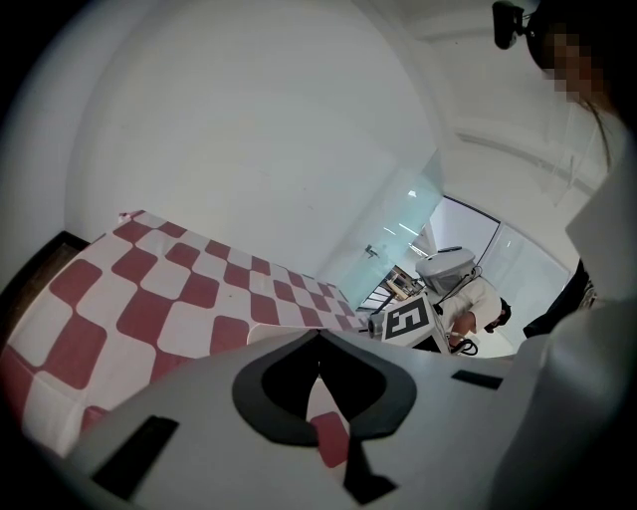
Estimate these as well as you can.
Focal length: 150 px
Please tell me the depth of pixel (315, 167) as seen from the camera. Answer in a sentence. Pixel (315, 167) sits 0.94m from the camera.
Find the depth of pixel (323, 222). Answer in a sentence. Pixel (323, 222) lies at roughly 1.21m from the camera.
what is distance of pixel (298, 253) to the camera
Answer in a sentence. In camera coordinates, pixel (298, 253) has a depth of 1.27m.
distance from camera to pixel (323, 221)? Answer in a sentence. From where the picture was taken, pixel (323, 221) is about 1.20m away.
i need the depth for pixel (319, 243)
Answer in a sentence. From the viewpoint of this photo, pixel (319, 243) is 1.31m away.
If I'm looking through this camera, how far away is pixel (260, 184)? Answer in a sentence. The range from the camera to pixel (260, 184) is 0.85m.
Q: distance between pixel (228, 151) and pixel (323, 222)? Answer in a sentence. Measured in 3D, the distance from pixel (228, 151) to pixel (323, 222) is 0.83m.
